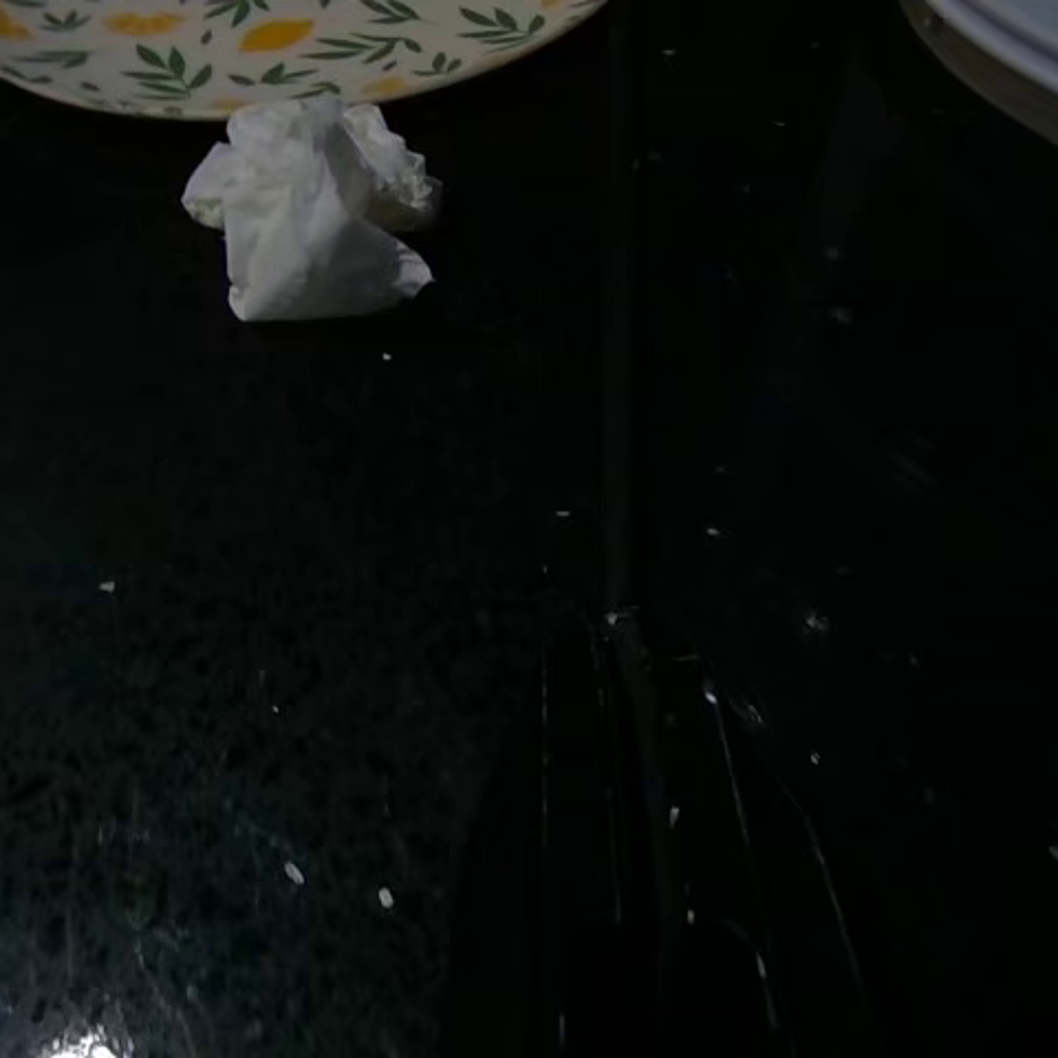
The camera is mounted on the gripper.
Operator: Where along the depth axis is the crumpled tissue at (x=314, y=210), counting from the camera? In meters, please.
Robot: 0.163
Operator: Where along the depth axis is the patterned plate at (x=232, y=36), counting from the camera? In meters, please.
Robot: 0.235
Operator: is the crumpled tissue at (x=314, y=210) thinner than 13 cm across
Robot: yep
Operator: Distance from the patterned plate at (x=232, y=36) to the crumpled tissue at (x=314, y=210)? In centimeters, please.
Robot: 10.9
